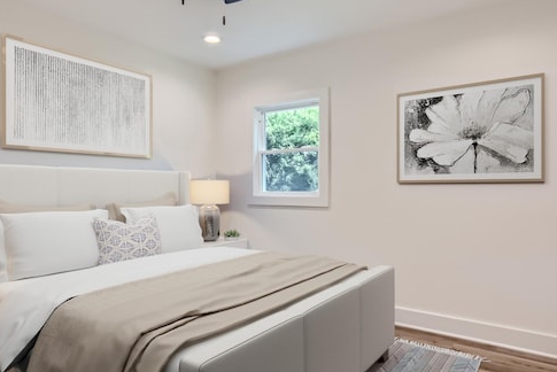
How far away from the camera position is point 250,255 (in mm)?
2911

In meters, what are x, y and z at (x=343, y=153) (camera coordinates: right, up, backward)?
(0.60, 0.30, -3.71)

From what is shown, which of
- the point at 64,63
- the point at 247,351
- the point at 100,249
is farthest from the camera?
the point at 64,63

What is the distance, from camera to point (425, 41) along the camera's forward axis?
3.27 metres

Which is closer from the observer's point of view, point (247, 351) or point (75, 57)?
point (247, 351)

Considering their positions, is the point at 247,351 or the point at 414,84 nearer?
the point at 247,351

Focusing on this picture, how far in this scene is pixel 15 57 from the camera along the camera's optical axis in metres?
2.85

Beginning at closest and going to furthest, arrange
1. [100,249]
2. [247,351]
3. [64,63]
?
[247,351] < [100,249] < [64,63]

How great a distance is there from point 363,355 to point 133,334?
1.34 m

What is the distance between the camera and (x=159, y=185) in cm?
369

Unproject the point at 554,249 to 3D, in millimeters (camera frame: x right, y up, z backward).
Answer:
(1887, -435, -2790)

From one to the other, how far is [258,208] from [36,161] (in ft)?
6.90

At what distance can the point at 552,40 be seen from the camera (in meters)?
2.78

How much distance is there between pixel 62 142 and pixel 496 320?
357cm

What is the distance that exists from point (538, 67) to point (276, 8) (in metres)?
1.91

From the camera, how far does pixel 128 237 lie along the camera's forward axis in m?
2.76

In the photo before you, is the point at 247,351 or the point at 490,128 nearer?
the point at 247,351

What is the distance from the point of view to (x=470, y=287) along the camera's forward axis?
3.10 meters

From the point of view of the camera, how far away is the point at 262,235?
4.25 metres

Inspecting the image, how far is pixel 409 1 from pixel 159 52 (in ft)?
7.75

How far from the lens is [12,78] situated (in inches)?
112

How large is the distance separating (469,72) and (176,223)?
2.56 meters

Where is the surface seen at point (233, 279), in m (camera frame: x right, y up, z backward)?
(-0.24, -0.50, -2.17)
